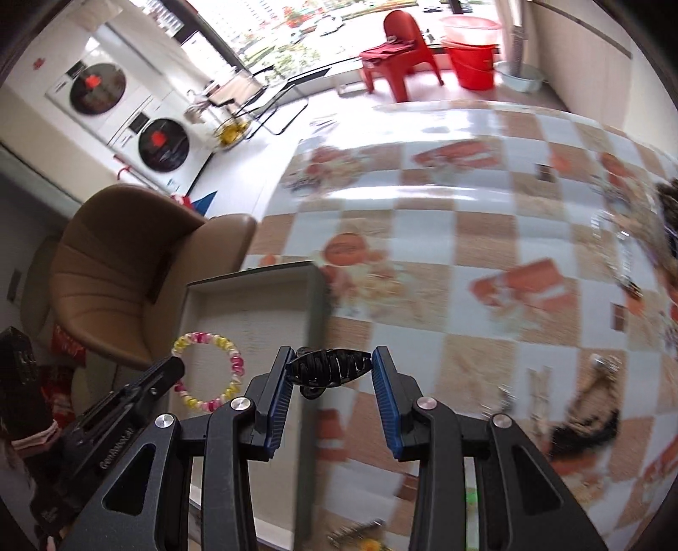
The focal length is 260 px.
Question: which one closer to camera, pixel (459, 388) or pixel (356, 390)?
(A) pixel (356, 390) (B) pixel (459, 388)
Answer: B

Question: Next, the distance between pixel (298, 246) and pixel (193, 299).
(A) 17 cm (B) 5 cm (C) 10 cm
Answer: A

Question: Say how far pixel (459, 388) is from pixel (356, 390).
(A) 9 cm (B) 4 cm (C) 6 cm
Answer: A

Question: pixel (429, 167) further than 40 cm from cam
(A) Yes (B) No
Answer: B

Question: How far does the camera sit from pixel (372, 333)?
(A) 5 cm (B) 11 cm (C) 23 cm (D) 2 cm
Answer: C

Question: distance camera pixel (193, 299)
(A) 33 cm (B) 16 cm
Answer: A

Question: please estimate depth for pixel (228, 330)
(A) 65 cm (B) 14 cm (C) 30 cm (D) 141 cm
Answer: C

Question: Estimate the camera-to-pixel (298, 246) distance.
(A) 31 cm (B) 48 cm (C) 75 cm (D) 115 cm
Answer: A

